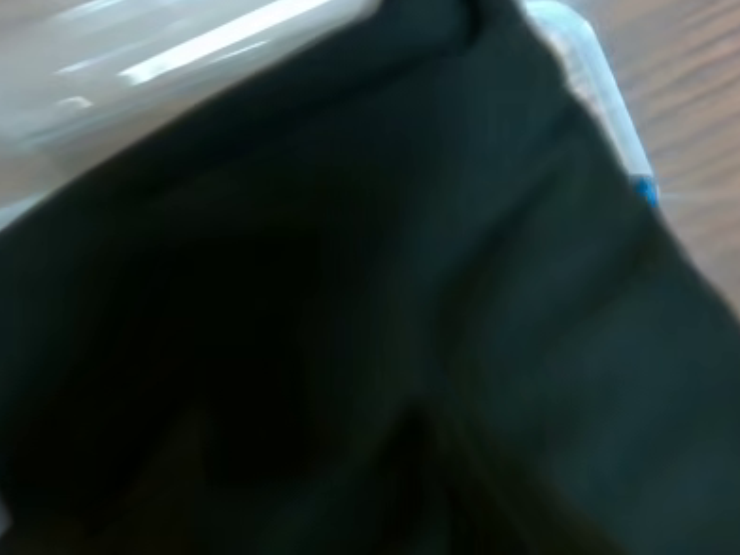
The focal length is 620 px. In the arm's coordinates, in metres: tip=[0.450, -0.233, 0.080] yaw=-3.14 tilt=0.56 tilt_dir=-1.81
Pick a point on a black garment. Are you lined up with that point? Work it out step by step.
Black garment: pixel (359, 297)
Where the gripper would land: (272, 358)
Error right in the image ≈ 0.025 m
Error up in the image ≈ 0.017 m
Image right, in the arm's axes = (cos(yaw), sin(yaw)) = (cos(-3.14), sin(-3.14)) = (-1.000, -0.002)
Image up, in the arm's axes = (-sin(yaw), cos(yaw)) = (0.002, -1.000)
Move = error right * image right + error up * image up = 0.025 * (-1.000, -0.002) + 0.017 * (0.002, -1.000) = (-0.025, -0.017) m
Goal = tip + move = (0.450, -0.233) + (-0.025, -0.017) = (0.425, -0.250) m
Distance to move = sqrt((-0.025)^2 + (-0.017)^2) = 0.030 m
Lined up (within 0.02 m)? 0.030 >= 0.02, so no
